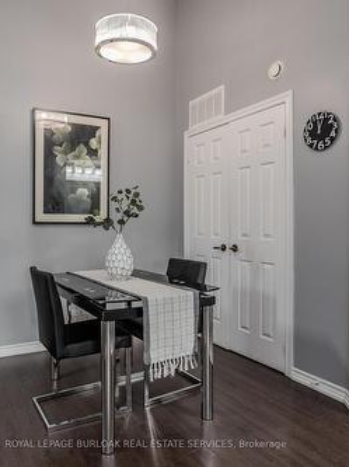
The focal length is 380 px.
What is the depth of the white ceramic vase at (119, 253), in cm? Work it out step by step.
Edges: (118, 233), (118, 279)
Physical size ≈ 32.6 cm
Apparent size = 279 - 233 = 46 px
Depth = focal length · physical size / apparent size = 380 · 32.6 / 46 = 269.3 cm
